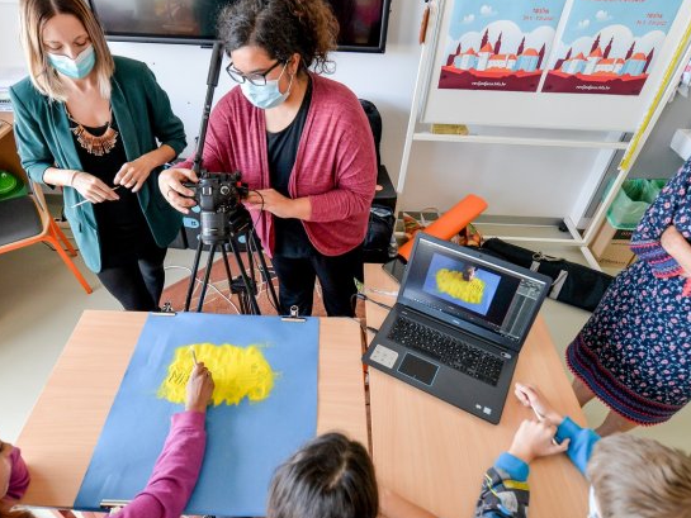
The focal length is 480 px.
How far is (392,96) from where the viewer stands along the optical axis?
108 inches

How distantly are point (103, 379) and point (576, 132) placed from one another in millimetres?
2748

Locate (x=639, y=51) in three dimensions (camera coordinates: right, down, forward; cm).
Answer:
(139, -99, 234)

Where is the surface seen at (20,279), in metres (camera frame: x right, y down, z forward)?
(-1.81, 0.11, 2.62)

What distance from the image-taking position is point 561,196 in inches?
126

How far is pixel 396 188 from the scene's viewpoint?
2.96 m

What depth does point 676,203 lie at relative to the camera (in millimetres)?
1358

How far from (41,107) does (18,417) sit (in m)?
1.33

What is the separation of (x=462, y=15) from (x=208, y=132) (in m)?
1.43

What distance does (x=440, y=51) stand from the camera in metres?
2.33

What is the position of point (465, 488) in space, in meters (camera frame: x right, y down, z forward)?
(0.27, 0.51, 1.07)

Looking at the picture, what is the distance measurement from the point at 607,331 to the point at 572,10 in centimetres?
150

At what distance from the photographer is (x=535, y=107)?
2522 millimetres

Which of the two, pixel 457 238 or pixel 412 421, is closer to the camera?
pixel 412 421

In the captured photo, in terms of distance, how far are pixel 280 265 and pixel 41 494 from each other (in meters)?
0.97

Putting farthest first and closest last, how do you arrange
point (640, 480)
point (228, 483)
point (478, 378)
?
point (478, 378)
point (228, 483)
point (640, 480)

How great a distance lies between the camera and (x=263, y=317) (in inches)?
57.1

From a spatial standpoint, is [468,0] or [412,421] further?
[468,0]

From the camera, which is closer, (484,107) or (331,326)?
(331,326)

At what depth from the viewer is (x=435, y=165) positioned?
3032 millimetres

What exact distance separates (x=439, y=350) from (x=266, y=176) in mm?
703

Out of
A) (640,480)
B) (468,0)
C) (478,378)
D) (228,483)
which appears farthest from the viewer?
(468,0)

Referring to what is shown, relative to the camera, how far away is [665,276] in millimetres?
1409
